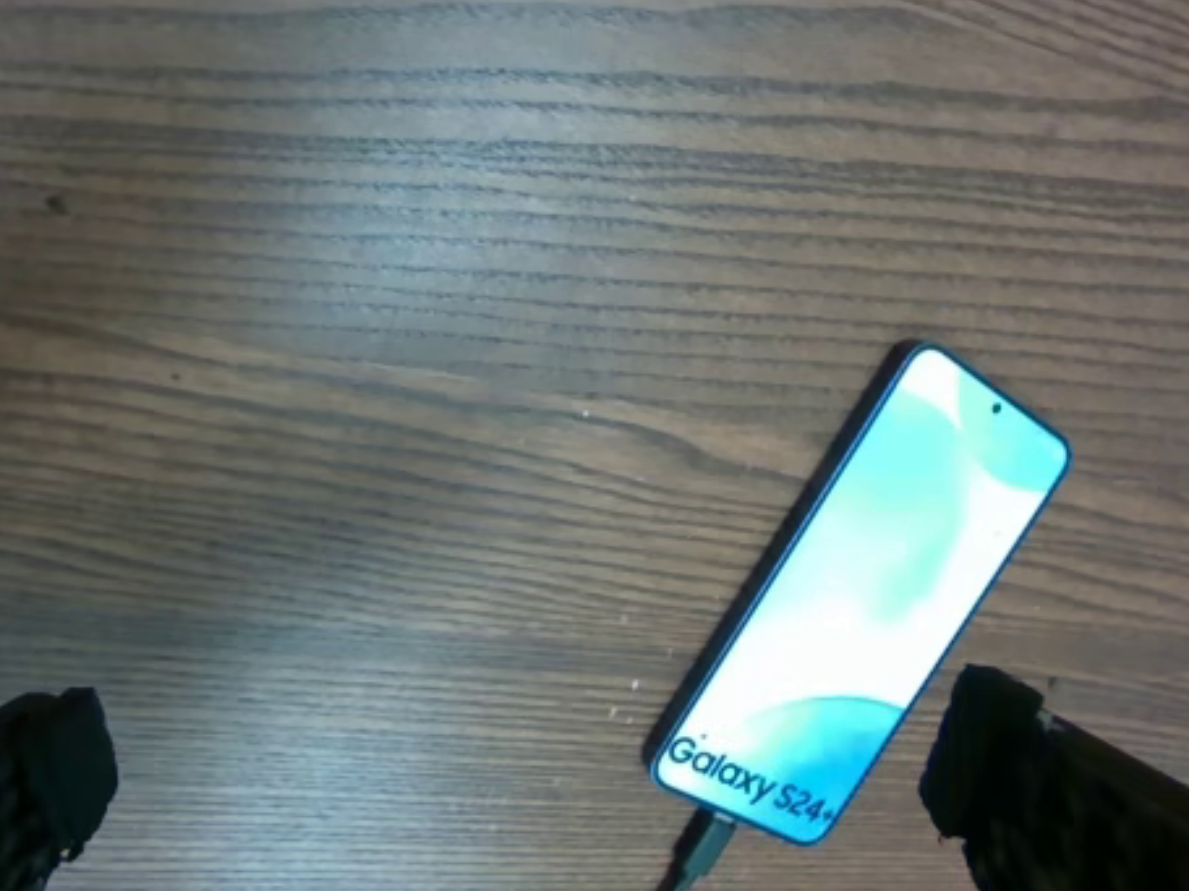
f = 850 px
1. How far does the table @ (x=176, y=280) sit from the phone @ (x=866, y=610)?
Options: 220 mm | 388 mm | 684 mm
220 mm
2. The table is how far from the camera?
Options: 52 mm | 200 mm | 128 mm | 81 mm
200 mm
3. depth of the phone
Options: 262 mm | 172 mm
262 mm
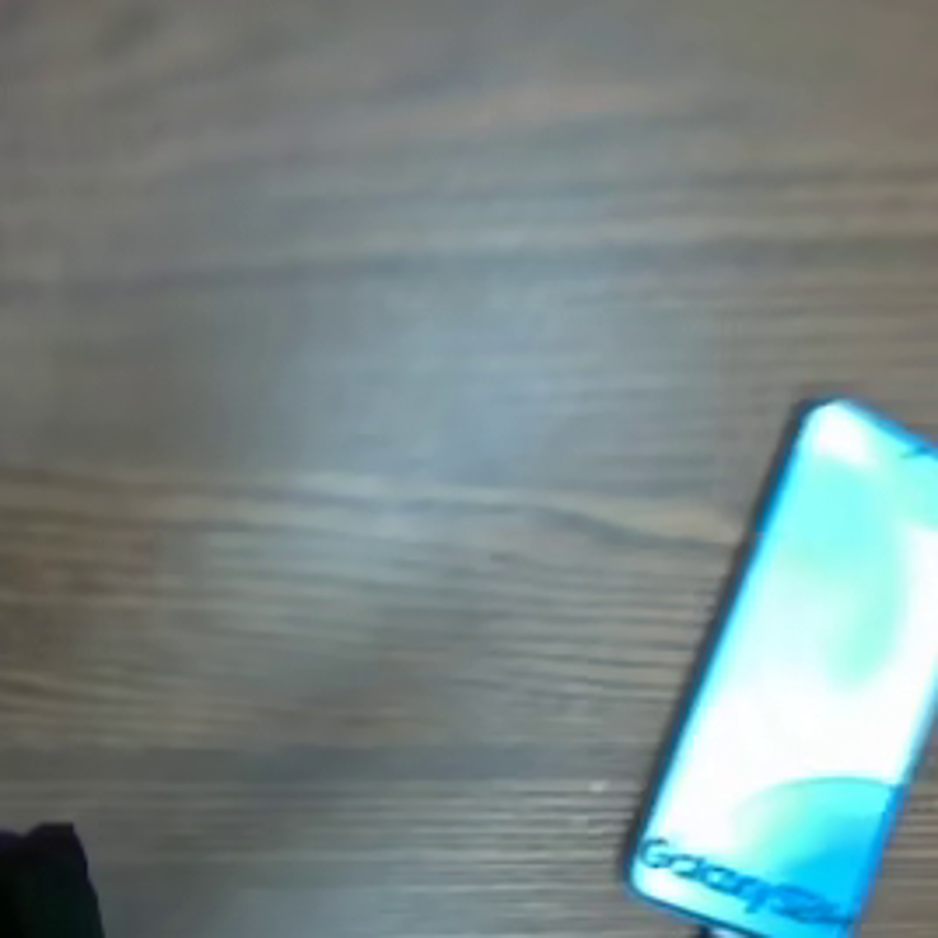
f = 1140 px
4. The phone is how far from the camera?
Options: 340 mm | 628 mm
340 mm
